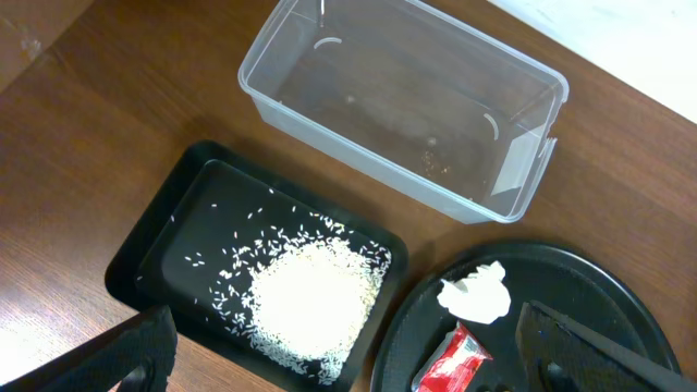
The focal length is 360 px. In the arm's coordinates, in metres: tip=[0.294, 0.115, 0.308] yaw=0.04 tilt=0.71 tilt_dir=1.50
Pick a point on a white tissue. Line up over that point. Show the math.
White tissue: pixel (475, 297)
Spot straight below the gripper: (321, 294)
Gap right in the picture ≈ 0.165 m
Gap up in the picture ≈ -0.002 m
Picture right, in the arm's axes = (cos(yaw), sin(yaw)) = (cos(0.04), sin(0.04)) = (0.999, 0.040)
Picture up, in the arm's axes = (-sin(yaw), cos(yaw)) = (-0.040, 0.999)
Move = gap right * picture right + gap up * picture up = 0.165 * (0.999, 0.040) + (-0.002) * (-0.040, 0.999) = (0.165, 0.005) m
Goal = tip + move = (0.294, 0.115) + (0.165, 0.005) = (0.459, 0.120) m
Distance to move = sqrt(0.165^2 + 0.005^2) = 0.165 m
Lined up to begin with (within 0.02 m)? 0.165 >= 0.02, so no
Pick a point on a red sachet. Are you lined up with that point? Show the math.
Red sachet: pixel (447, 374)
Spot straight below the gripper: (321, 294)
Gap right in the picture ≈ 0.139 m
Gap up in the picture ≈ -0.083 m
Picture right, in the arm's axes = (cos(yaw), sin(yaw)) = (cos(0.04), sin(0.04)) = (0.999, 0.040)
Picture up, in the arm's axes = (-sin(yaw), cos(yaw)) = (-0.040, 0.999)
Move = gap right * picture right + gap up * picture up = 0.139 * (0.999, 0.040) + (-0.083) * (-0.040, 0.999) = (0.142, -0.077) m
Goal = tip + move = (0.294, 0.115) + (0.142, -0.077) = (0.436, 0.038) m
Distance to move = sqrt(0.142^2 + (-0.077)^2) = 0.162 m
Lined up (within 0.02 m)? 0.162 >= 0.02, so no
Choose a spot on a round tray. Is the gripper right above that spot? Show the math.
Round tray: pixel (552, 277)
Spot straight below the gripper: (321, 294)
Gap right in the picture ≈ 0.283 m
Gap up in the picture ≈ 0.022 m
Picture right, in the arm's axes = (cos(yaw), sin(yaw)) = (cos(0.04), sin(0.04)) = (0.999, 0.040)
Picture up, in the arm's axes = (-sin(yaw), cos(yaw)) = (-0.040, 0.999)
Move = gap right * picture right + gap up * picture up = 0.283 * (0.999, 0.040) + 0.022 * (-0.040, 0.999) = (0.282, 0.033) m
Goal = tip + move = (0.294, 0.115) + (0.282, 0.033) = (0.576, 0.148) m
Distance to move = sqrt(0.282^2 + 0.033^2) = 0.284 m
Lined up (within 0.02 m)? 0.284 >= 0.02, so no
